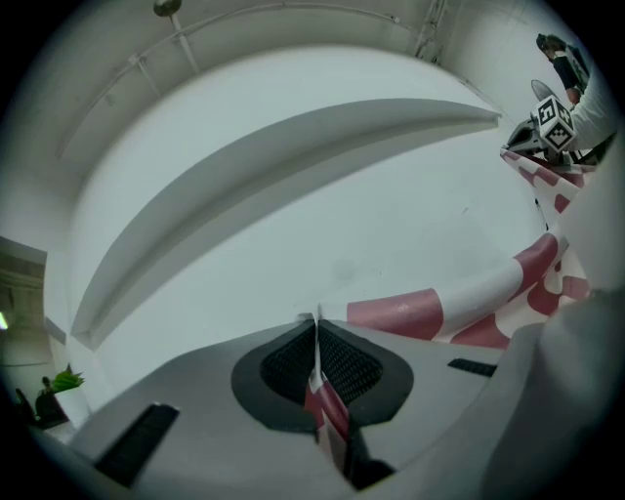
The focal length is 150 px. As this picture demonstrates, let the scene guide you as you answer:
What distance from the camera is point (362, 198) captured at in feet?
1.365

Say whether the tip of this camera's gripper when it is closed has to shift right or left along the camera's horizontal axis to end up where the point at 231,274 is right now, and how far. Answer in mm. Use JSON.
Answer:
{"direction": "left", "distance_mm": 229}

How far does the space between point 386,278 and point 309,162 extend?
0.427 m

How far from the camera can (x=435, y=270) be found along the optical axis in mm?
371

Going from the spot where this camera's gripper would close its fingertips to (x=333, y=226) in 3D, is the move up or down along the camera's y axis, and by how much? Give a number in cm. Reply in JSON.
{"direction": "up", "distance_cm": 11.7}

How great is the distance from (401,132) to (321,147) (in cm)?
40.3

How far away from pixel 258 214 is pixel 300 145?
25.2 cm

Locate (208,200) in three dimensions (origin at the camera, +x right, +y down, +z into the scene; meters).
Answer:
(-0.324, -0.150, 0.387)

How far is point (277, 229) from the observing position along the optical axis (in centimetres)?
39.4

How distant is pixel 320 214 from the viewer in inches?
15.92

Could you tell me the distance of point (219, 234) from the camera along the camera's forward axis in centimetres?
38.9

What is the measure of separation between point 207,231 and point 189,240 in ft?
0.237

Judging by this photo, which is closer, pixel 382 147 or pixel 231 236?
pixel 231 236

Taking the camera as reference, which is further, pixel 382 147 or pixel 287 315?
pixel 382 147

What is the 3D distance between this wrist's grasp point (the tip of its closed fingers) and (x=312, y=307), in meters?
0.263

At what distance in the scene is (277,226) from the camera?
39.6cm

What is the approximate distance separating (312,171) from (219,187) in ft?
0.956

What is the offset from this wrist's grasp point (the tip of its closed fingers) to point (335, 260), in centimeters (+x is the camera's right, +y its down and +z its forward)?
(5.0, -2.4, 27.0)

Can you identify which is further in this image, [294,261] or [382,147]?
[382,147]

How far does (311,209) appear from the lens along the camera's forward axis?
1.335 feet

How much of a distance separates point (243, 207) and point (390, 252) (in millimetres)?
445

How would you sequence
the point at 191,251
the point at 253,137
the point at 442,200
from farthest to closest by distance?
the point at 442,200 → the point at 191,251 → the point at 253,137

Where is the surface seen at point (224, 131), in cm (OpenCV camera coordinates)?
(-24.0, -31.8, 29.7)

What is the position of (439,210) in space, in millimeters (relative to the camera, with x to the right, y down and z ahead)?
(444, -135, 412)

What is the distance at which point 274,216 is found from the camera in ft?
1.318

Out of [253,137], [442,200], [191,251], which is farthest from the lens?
[442,200]

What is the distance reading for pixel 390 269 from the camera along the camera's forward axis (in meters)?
0.375
